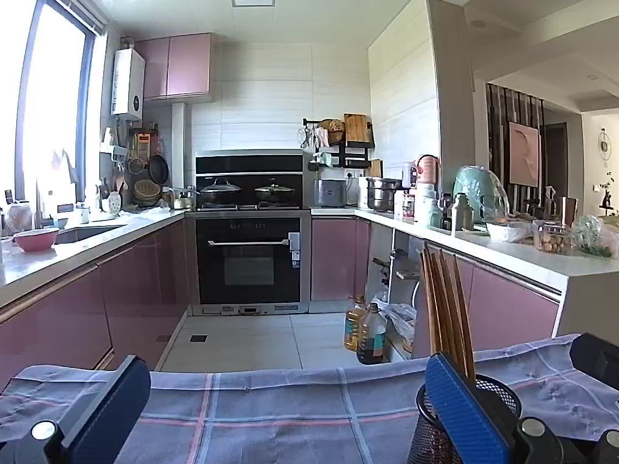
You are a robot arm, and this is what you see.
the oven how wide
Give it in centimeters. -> approx. 85.1 centimeters
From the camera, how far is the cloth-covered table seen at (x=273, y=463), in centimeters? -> approx. 28.2 centimeters
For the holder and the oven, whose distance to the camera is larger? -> the oven
